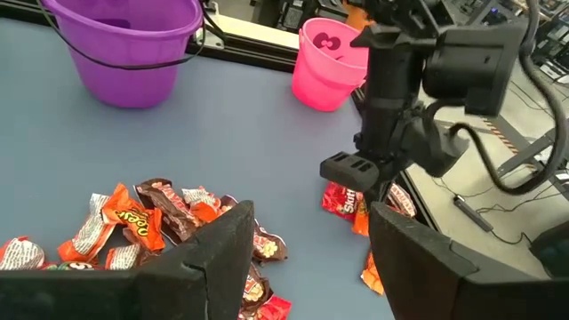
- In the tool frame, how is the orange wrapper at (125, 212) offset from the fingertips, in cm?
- Left by 16.2 cm, down by 8.3 cm and forward by 13.9 cm.
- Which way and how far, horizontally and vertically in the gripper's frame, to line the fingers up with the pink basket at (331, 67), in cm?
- Right by 6.0 cm and up by 3.7 cm.
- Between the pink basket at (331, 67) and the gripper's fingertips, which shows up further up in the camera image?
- The pink basket at (331, 67).
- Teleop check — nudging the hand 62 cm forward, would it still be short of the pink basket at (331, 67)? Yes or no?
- No.
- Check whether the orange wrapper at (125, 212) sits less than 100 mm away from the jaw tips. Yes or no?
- No.
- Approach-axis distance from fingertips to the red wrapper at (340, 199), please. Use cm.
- 27.2 cm.
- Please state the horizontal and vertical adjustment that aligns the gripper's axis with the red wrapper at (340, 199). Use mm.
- Right by 67 mm and down by 140 mm.
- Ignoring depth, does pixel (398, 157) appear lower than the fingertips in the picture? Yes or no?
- No.
